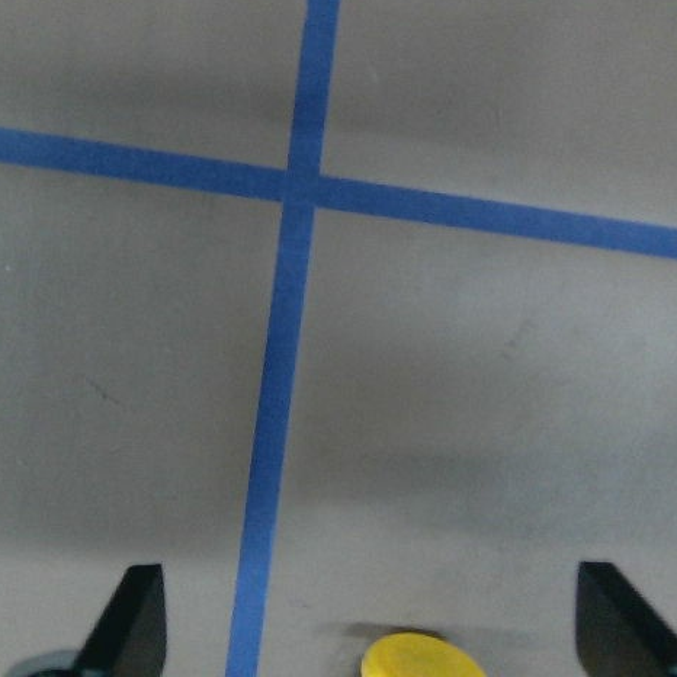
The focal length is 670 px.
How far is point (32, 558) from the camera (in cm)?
20.4
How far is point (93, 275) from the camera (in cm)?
19.9
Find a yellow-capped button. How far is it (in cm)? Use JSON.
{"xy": [400, 654], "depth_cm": 20.3}
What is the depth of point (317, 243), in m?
0.20
